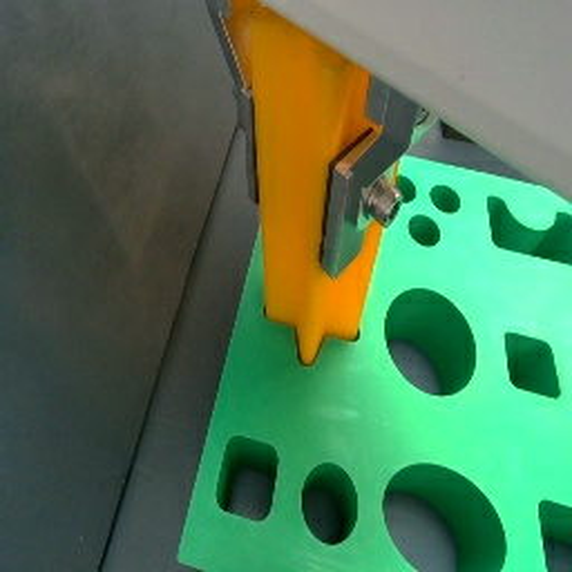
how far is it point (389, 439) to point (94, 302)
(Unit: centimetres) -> 18.0 cm.
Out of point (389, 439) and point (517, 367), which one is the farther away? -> Point (517, 367).
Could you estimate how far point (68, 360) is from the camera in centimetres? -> 19.6 cm.
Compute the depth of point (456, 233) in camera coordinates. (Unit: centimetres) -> 23.8 cm.
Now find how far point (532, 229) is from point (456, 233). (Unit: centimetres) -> 5.6 cm.
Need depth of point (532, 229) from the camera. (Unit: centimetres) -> 24.2 cm.
